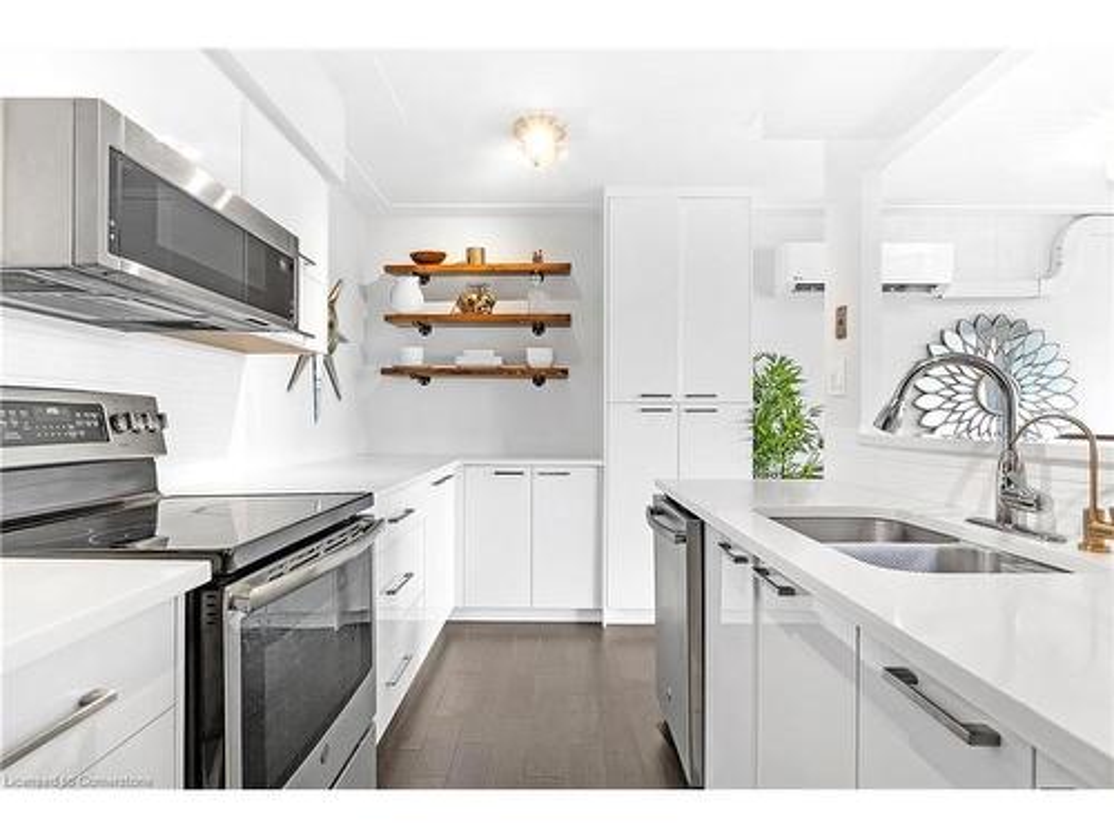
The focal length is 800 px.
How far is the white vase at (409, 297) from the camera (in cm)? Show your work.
Edge pixels: (407, 276), (407, 313)
Actual span: about 21.2 cm
Span in the image = 313 - 276 = 37 px
Depth = focal length * actual span / span in the image = 800 * 21.2 / 37 = 458.4 cm
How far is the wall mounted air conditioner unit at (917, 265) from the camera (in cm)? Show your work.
Edge pixels: (879, 268), (954, 268)
Actual span: about 35.4 cm
Span in the image = 954 - 879 = 75 px
Depth = focal length * actual span / span in the image = 800 * 35.4 / 75 = 377.6 cm
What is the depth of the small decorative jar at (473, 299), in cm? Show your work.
Edge pixels: (456, 300), (495, 299)
Actual span: about 23.0 cm
Span in the image = sqrt((495 - 456)^2 + (300 - 299)^2) = 39 px
Depth = focal length * actual span / span in the image = 800 * 23.0 / 39 = 471.8 cm
